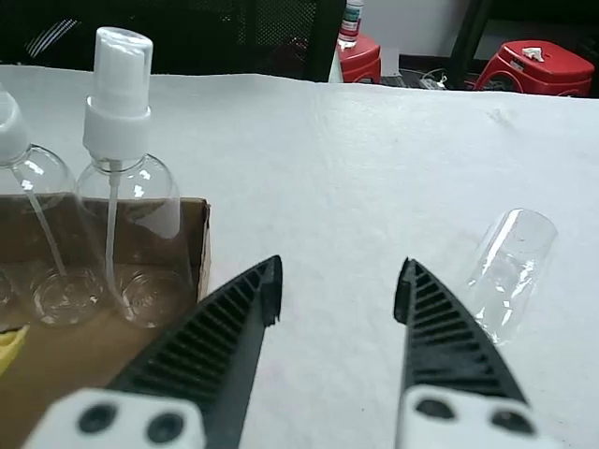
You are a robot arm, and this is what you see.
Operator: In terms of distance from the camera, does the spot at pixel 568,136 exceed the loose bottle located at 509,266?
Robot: Yes
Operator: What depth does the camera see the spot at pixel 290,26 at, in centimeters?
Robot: 53.6 cm
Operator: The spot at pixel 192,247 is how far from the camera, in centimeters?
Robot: 24.0 cm
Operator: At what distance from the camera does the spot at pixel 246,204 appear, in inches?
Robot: 12.5 in
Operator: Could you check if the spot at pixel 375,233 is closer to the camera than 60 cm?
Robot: Yes
